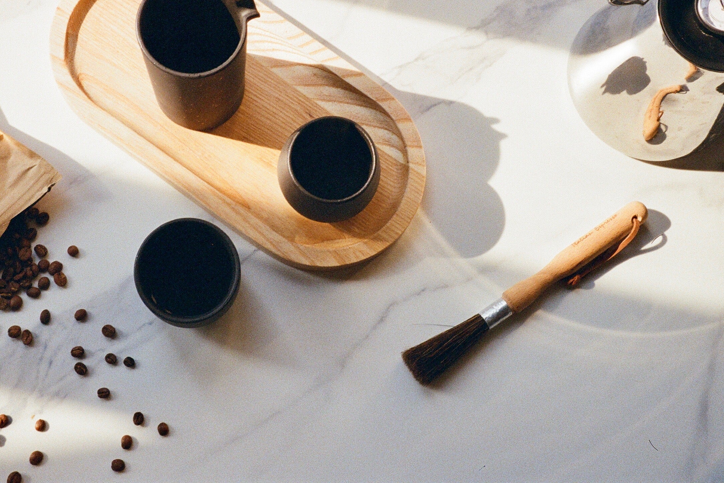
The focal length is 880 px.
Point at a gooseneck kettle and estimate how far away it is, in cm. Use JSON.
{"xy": [683, 62], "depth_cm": 57.2}
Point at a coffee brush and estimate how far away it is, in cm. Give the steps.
Position in the image: (527, 293)
Edges: (411, 371), (645, 212)
Size in the image = sqrt((645 - 411)^2 + (371 - 212)^2) = 283 px
Actual size: about 19.7 cm
Distance = focal length * actual size / size in the image = 880 * 19.7 / 283 = 61.3 cm
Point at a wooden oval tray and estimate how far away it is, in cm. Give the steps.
Position in the image: (250, 131)
Edges: (57, 10), (408, 221)
Size in the image = sqrt((408 - 57)^2 + (221 - 10)^2) = 410 px
Actual size: about 30.3 cm
Distance = focal length * actual size / size in the image = 880 * 30.3 / 410 = 65.0 cm
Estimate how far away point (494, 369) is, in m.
0.615
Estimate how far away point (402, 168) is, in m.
0.642
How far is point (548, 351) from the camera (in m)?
0.618
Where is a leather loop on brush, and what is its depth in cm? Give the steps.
Position in the image: (604, 256)
Edges: (567, 286), (641, 223)
Size in the image = sqrt((641 - 567)^2 + (286 - 223)^2) = 97 px
Actual size: about 6.9 cm
Distance = focal length * actual size / size in the image = 880 * 6.9 / 97 = 62.6 cm
